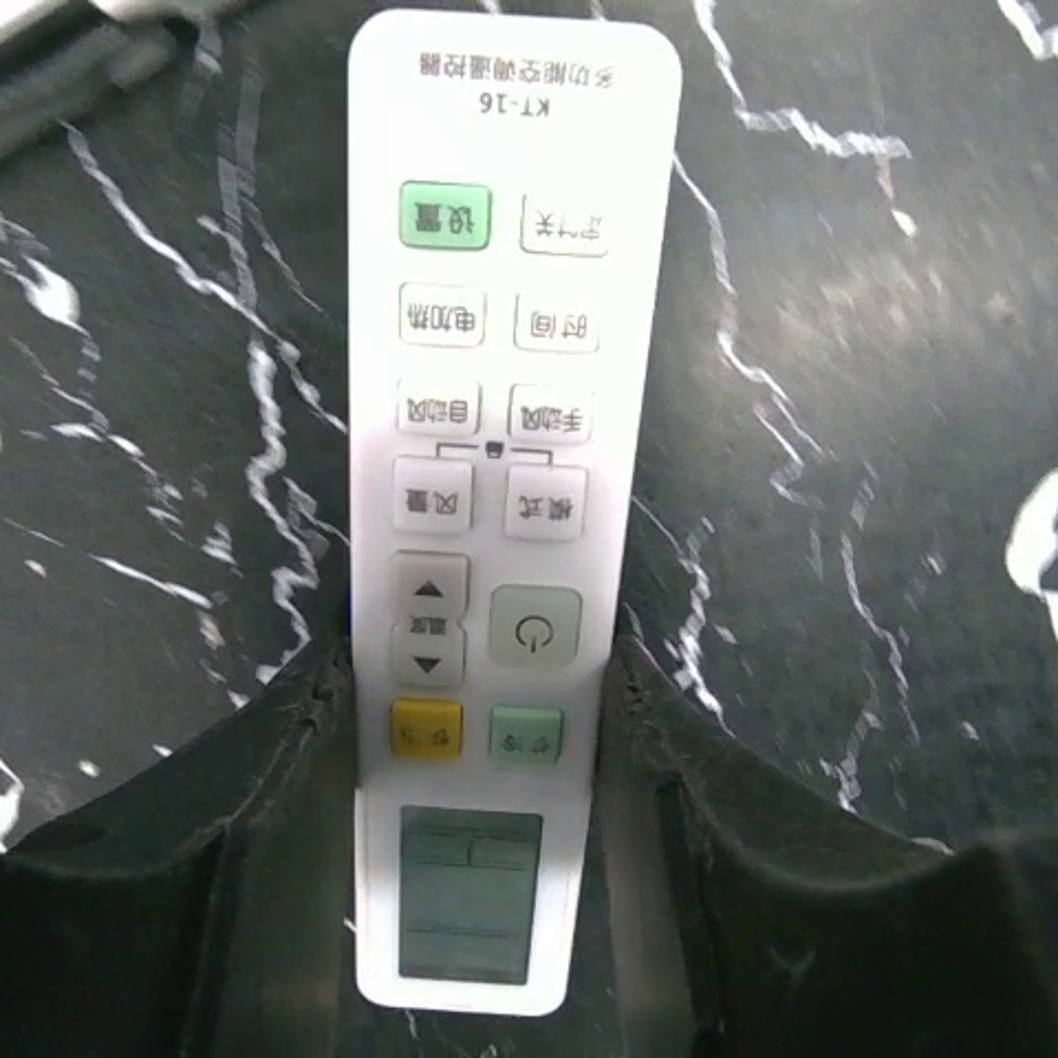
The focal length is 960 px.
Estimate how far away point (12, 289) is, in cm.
12.9
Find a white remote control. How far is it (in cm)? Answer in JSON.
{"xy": [514, 111], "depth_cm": 10.0}
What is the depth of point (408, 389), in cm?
11.2
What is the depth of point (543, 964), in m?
0.148
